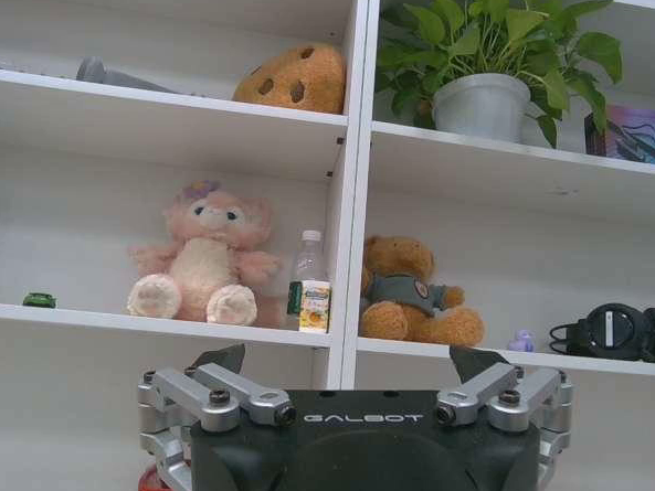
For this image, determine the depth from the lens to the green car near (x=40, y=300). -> 61.3 centimeters
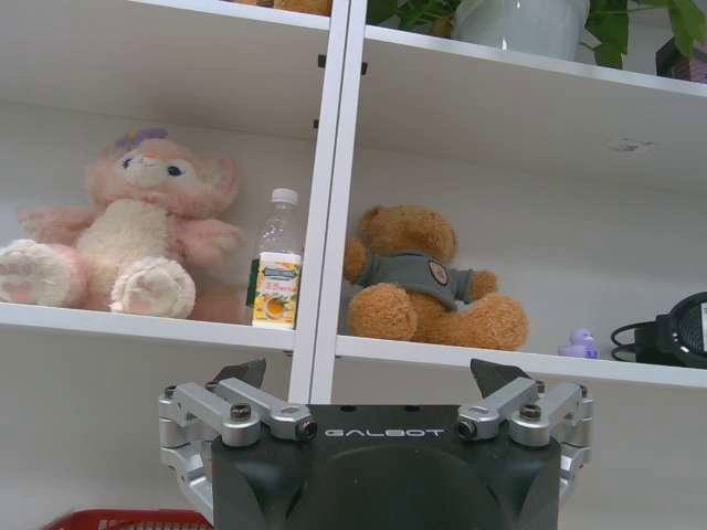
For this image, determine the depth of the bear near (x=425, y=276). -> 54.3 centimeters
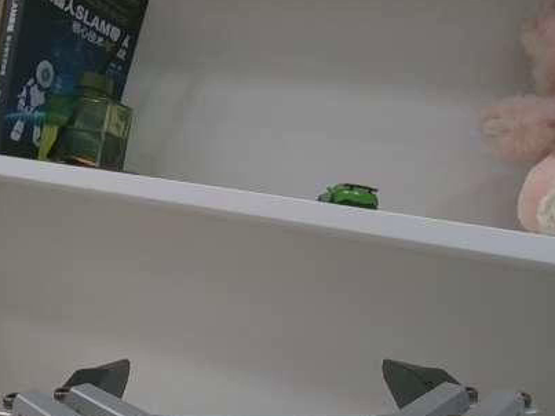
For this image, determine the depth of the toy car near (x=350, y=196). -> 45.2 centimeters
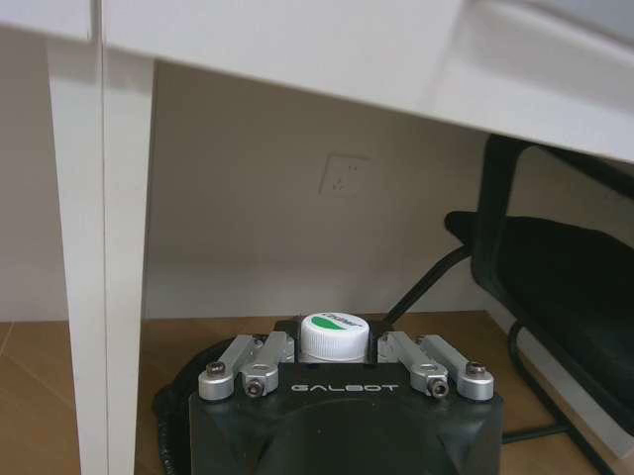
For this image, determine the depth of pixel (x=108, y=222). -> 20.2 centimeters
